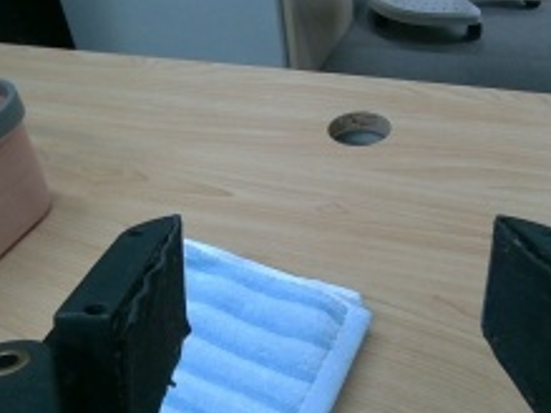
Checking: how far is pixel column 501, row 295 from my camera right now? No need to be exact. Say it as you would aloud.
Nine centimetres.
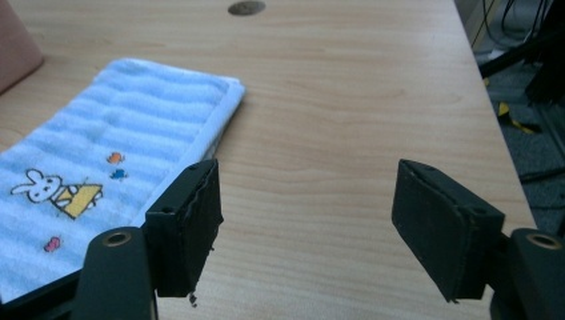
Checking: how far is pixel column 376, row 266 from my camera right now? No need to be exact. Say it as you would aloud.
Fifteen centimetres.
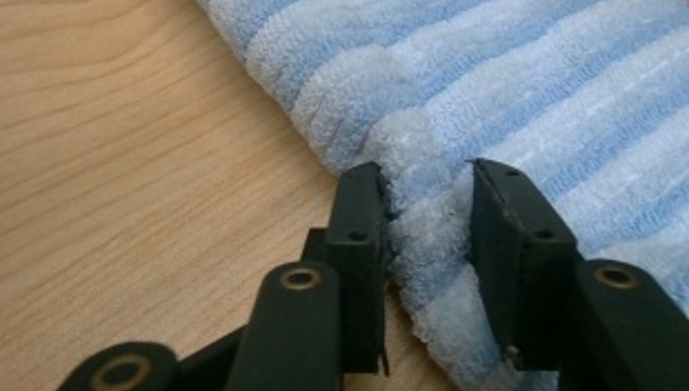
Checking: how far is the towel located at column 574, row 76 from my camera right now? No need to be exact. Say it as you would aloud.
Eleven centimetres.
